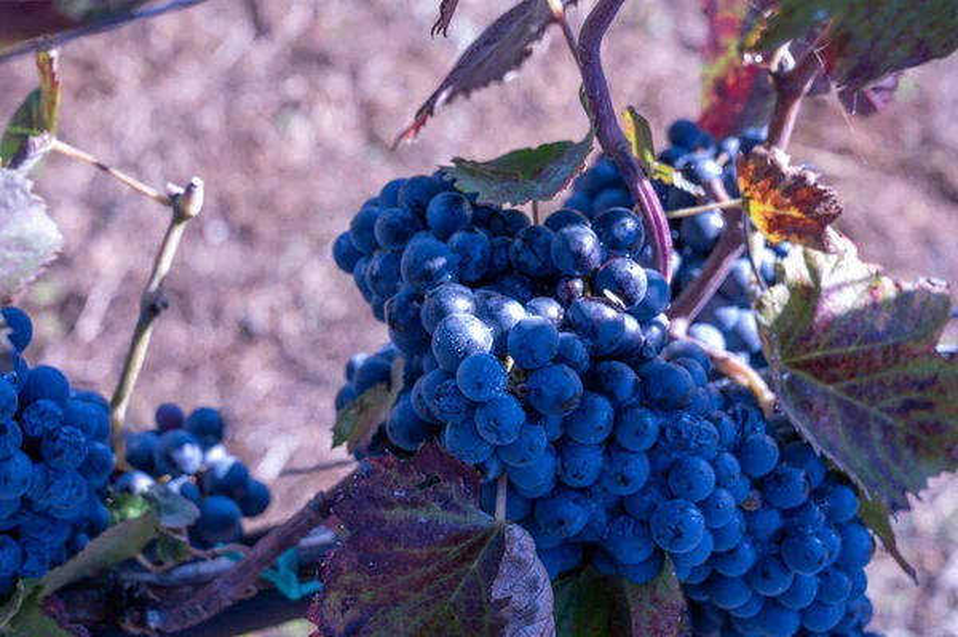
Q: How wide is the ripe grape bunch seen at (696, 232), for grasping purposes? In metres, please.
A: 0.072 m.
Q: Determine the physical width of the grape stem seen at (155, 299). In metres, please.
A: 0.008 m.
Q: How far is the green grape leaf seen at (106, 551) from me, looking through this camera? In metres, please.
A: 0.439 m.
